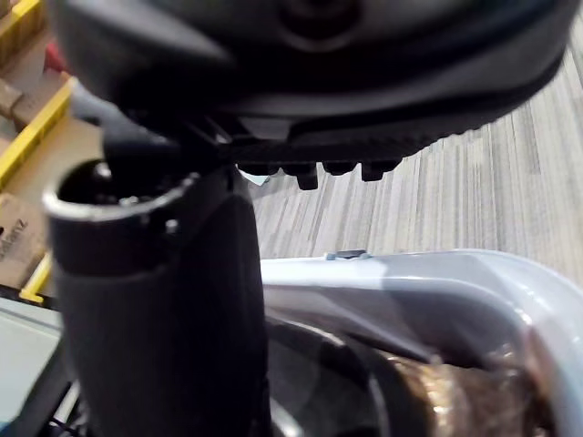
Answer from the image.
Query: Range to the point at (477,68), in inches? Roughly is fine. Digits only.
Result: 2
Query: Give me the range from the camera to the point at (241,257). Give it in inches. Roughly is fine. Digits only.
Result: 3
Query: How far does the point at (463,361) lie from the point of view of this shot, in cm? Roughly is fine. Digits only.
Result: 14
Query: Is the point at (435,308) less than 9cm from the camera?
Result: No.
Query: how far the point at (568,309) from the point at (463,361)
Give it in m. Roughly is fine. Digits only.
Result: 0.05
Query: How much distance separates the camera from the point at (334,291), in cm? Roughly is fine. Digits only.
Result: 18
